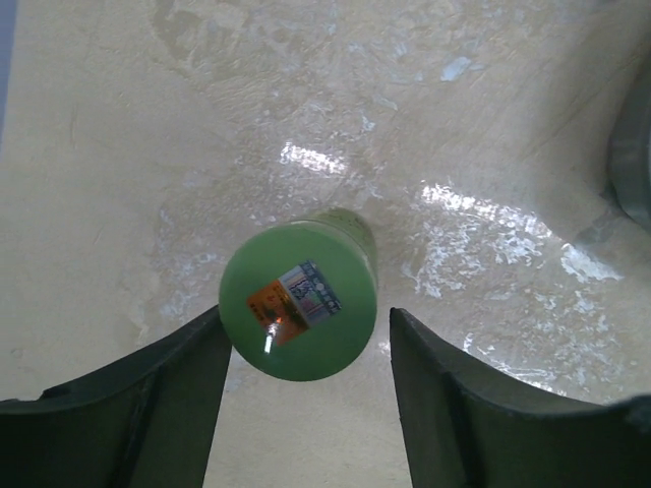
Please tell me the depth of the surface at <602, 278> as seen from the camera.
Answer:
about 21.1 cm
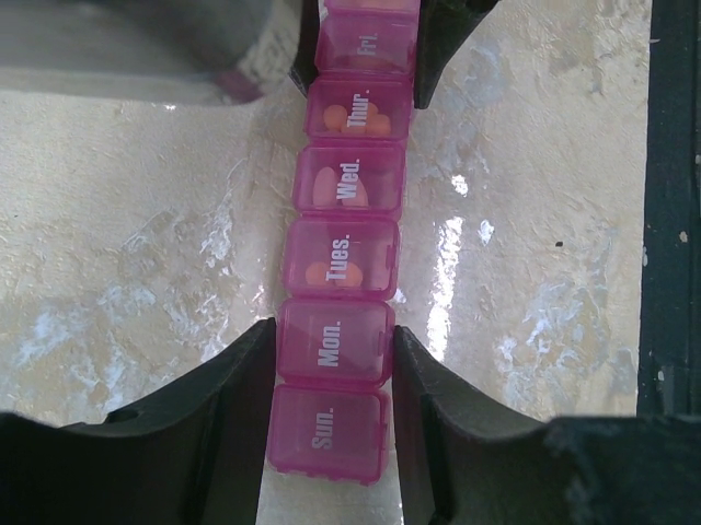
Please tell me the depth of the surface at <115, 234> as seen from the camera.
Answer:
about 17.2 cm
